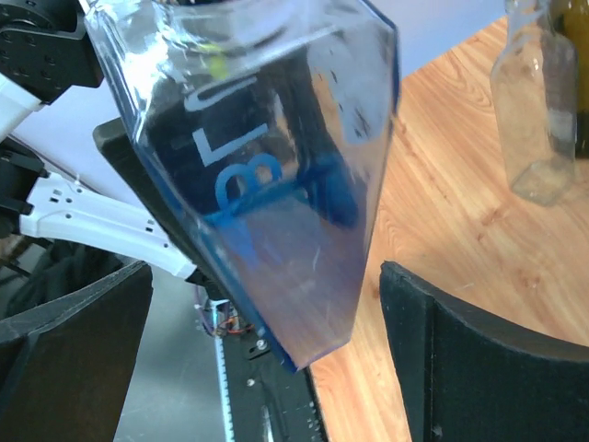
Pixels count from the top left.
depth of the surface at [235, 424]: 51 cm
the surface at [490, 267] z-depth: 46 cm
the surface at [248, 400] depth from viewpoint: 52 cm
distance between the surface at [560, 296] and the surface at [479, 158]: 21 cm
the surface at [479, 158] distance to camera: 54 cm
